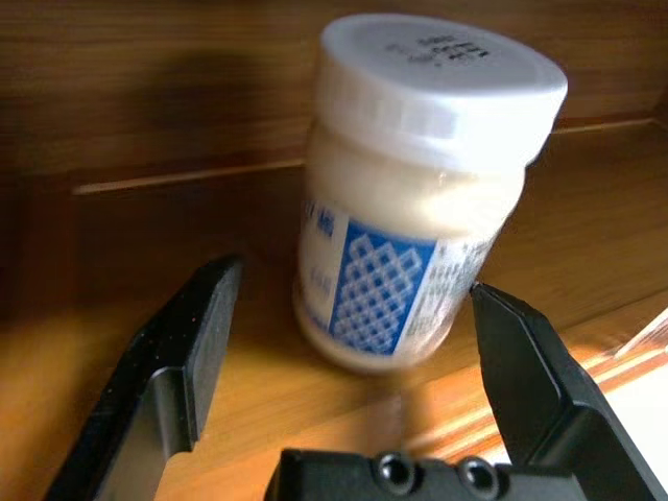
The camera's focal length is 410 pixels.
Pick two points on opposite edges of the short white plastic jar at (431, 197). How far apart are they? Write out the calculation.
Physical size ~ 5.1 cm
Edges: (307, 183), (514, 207)
Apparent size = sqrt((514 - 307)**2 + (207 - 183)**2) = 208 px
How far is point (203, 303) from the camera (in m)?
0.08
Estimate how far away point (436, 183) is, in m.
0.09
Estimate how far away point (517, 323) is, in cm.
8.9
